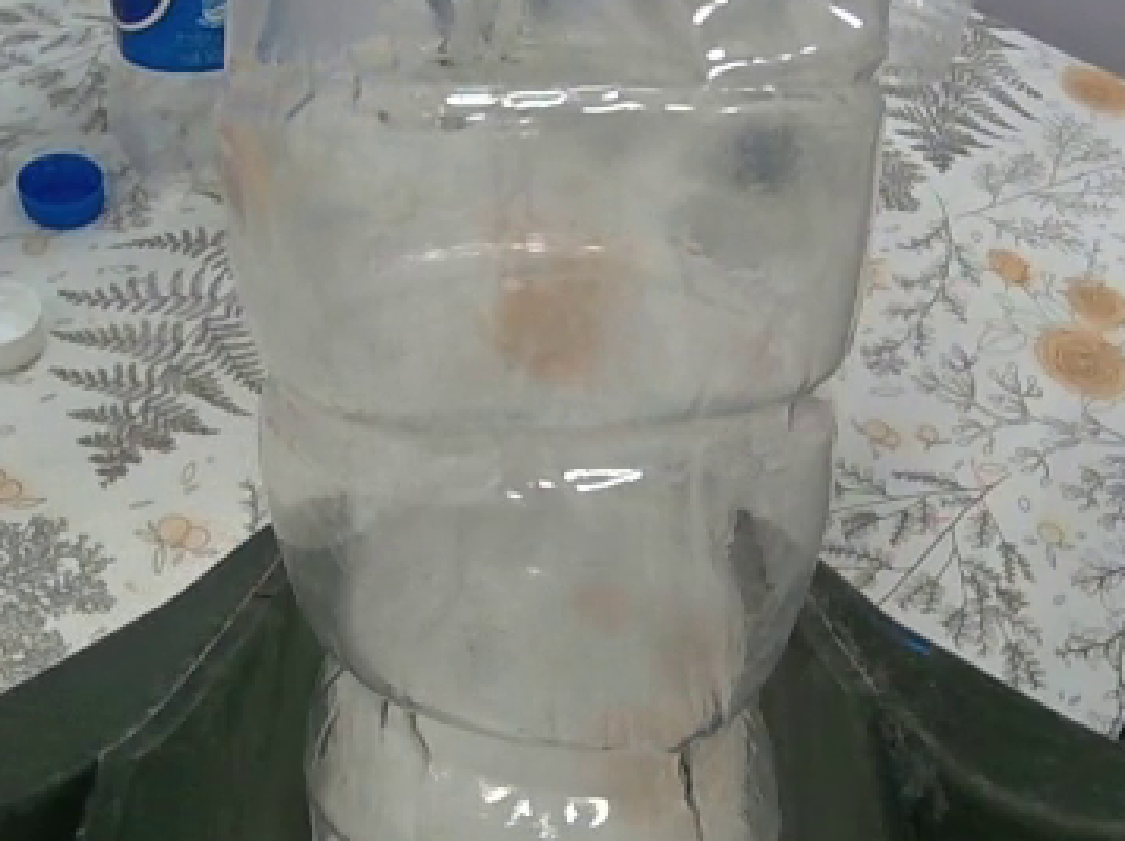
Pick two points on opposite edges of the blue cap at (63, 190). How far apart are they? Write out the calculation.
True size ≈ 3.0 cm
Opposite edges: (20, 190), (105, 190)
Apparent size = 105 − 20 = 85 px
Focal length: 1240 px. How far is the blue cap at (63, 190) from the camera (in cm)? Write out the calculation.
Depth = focal length × true size / apparent size = 1240 × 3.0 / 85 = 43.8 cm
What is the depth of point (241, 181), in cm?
10.2
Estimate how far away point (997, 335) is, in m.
0.500
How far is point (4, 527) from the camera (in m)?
0.370
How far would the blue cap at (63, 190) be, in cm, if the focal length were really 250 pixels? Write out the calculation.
Depth = focal length × true size / apparent size = 250 × 3.0 / 85 = 8.8 cm
